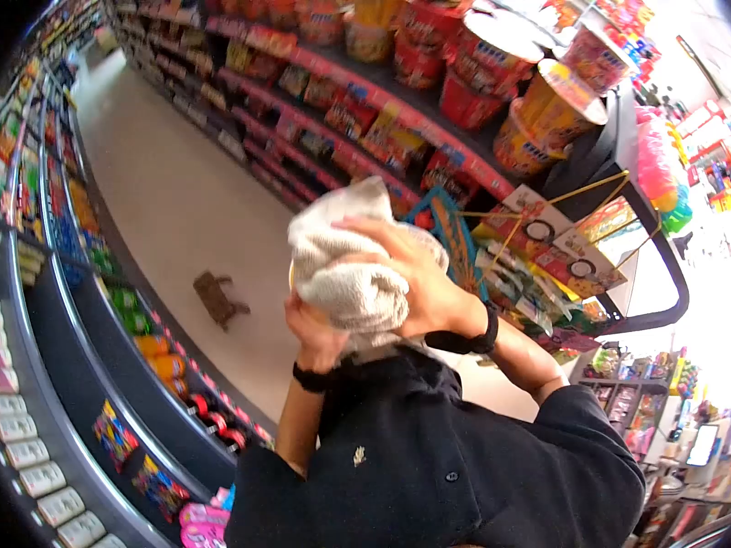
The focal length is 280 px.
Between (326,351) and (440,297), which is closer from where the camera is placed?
(440,297)

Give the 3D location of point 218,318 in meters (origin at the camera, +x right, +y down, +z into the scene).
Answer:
(-0.770, 0.230, 1.311)

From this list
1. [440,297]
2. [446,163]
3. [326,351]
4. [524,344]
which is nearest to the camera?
[440,297]

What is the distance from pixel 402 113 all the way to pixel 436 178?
22.5 cm

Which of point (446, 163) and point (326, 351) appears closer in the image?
point (326, 351)

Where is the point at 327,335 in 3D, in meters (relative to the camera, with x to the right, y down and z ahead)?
(-0.054, 0.087, 0.391)

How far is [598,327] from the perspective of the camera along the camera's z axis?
529 mm

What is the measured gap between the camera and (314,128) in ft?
2.47

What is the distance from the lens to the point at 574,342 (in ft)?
1.99

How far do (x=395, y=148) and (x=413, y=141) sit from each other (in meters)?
0.05

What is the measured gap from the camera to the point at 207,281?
124.7cm

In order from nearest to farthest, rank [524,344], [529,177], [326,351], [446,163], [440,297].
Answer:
[440,297] → [524,344] → [326,351] → [529,177] → [446,163]

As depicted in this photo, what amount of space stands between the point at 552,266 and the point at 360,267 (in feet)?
1.56

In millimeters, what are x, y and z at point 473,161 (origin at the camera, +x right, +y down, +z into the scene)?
(204, -217, 479)

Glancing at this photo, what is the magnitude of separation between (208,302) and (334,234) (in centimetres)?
129.7

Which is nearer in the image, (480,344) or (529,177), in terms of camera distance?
(480,344)

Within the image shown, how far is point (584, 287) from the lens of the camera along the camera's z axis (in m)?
0.47

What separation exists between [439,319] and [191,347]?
147.0 cm

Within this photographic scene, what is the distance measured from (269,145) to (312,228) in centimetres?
111.1

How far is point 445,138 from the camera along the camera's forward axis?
0.48m

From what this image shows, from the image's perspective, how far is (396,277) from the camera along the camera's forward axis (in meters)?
0.24

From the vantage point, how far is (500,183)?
1.574 feet

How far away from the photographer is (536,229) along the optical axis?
17.91 inches
